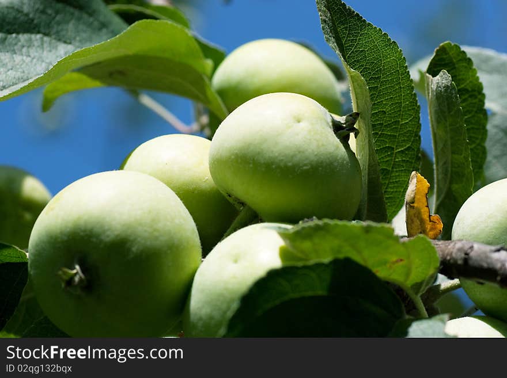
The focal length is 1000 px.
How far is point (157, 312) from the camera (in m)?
0.313
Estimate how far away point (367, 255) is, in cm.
30.3
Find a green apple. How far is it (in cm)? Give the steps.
Pixel: (114, 257)
Edges: (45, 312), (180, 202)
Apparent span = √((180 - 45)² + (312 - 202)²) = 174 px
True span ≈ 5.4 cm
Distance from the camera = focal length × true span / apparent span = 1000 × 5.4 / 174 = 31.0 cm
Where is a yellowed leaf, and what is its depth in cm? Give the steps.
Pixel: (420, 209)
Edges: (412, 172), (430, 238)
Apparent span = √((430 - 412)² + (238 - 172)²) = 68 px
True span ≈ 2.4 cm
Distance from the camera = focal length × true span / apparent span = 1000 × 2.4 / 68 = 35.3 cm
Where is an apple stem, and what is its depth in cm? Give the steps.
Pixel: (440, 291)
Edges: (422, 300), (459, 281)
Apparent span = √((459 - 422)² + (300 - 281)²) = 42 px
True span ≈ 1.4 cm
Distance from the camera = focal length × true span / apparent span = 1000 × 1.4 / 42 = 33.3 cm
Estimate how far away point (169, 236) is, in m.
0.312
